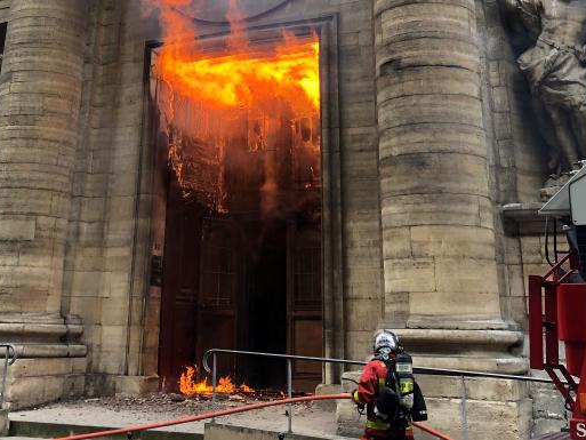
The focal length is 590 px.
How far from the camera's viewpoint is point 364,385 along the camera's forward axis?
14.0 feet

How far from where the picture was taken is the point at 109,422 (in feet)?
24.9

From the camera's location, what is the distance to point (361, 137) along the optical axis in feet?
30.7

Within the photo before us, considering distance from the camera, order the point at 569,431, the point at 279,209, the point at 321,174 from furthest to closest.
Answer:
the point at 279,209 → the point at 321,174 → the point at 569,431

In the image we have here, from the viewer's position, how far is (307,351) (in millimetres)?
11815

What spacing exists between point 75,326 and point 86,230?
170 cm

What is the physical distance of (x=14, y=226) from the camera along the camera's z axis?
949 centimetres

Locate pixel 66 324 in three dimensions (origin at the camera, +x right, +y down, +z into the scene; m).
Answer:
(-3.81, 1.75, 9.67)

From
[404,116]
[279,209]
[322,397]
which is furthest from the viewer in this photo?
[279,209]

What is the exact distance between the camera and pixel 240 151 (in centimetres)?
1428

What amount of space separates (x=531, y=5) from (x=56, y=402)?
9454 mm

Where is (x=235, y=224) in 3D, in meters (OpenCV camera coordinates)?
(-1.28, 0.10, 13.11)

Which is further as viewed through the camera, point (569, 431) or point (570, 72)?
point (570, 72)

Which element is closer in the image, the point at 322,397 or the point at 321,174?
the point at 322,397

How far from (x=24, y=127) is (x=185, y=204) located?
3274 mm

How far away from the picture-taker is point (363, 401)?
13.9 ft

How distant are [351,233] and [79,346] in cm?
493

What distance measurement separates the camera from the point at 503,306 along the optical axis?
8.11 meters

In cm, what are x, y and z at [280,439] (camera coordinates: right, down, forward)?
(-14, 234, 627)

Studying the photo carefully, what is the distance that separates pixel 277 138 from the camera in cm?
1459

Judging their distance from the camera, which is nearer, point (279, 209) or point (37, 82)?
point (37, 82)

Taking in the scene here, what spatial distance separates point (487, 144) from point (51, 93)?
7270 millimetres

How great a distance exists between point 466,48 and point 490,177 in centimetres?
181
